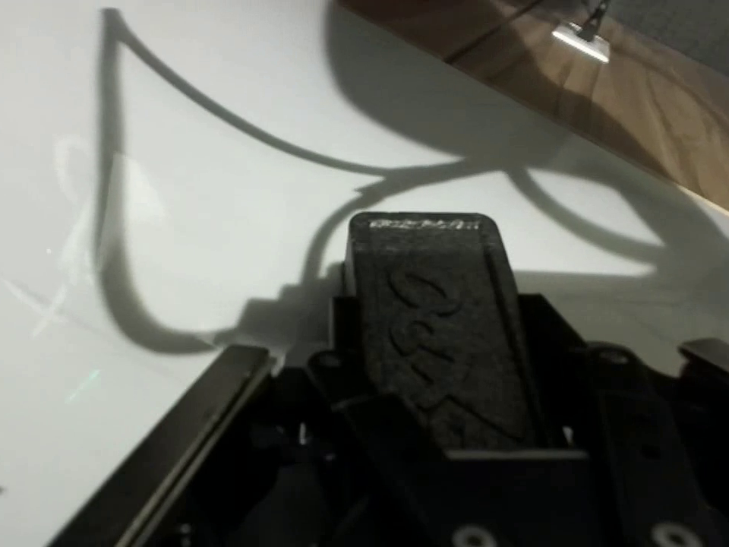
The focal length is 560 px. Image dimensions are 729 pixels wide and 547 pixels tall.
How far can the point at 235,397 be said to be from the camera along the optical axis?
0.348ft

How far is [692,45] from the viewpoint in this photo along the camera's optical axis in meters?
1.196

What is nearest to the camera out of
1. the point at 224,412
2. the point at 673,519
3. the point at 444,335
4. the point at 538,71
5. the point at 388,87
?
the point at 673,519

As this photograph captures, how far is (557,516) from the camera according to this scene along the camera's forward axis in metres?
0.084

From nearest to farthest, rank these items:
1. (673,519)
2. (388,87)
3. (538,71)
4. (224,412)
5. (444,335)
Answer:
1. (673,519)
2. (224,412)
3. (444,335)
4. (388,87)
5. (538,71)

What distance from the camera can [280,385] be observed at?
0.120m

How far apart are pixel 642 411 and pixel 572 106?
0.503m

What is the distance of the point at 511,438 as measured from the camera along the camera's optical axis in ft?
0.454

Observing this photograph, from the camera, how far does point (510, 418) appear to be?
0.461 ft

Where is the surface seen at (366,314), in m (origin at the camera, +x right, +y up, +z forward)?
(0.000, -0.012, 0.159)

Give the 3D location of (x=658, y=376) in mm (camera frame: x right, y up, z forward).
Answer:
(67, -24, 130)

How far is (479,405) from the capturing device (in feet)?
0.469

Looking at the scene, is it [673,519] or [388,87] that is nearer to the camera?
[673,519]

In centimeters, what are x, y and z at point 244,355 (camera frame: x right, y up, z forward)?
(-2.6, -1.8, 12.0)

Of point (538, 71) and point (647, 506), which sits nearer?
point (647, 506)

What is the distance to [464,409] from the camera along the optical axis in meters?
0.143

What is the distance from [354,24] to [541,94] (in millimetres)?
189

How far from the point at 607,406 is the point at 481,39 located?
593 mm

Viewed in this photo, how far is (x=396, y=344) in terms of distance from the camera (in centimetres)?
15.3

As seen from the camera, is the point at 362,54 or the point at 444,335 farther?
the point at 362,54

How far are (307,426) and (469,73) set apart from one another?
461mm

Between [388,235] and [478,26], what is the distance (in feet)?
1.866

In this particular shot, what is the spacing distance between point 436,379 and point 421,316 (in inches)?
0.81
